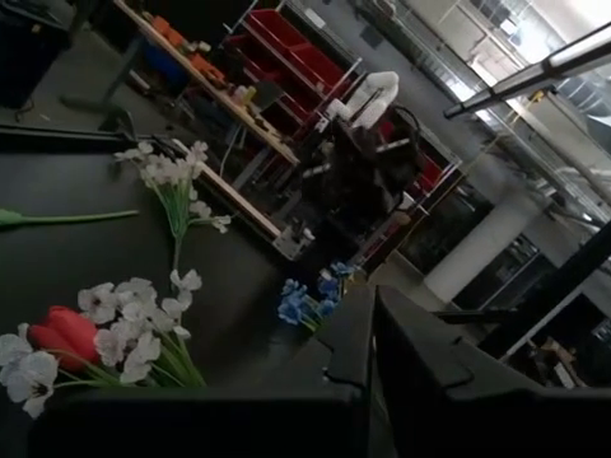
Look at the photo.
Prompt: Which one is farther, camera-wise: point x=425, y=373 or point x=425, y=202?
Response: Point x=425, y=202

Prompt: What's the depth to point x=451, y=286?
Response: About 4.77 meters

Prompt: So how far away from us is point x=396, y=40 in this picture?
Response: About 4.53 meters

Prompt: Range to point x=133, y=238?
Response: About 0.50 meters

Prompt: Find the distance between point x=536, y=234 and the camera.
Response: About 4.61 meters

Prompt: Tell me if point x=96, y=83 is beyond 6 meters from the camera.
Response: No

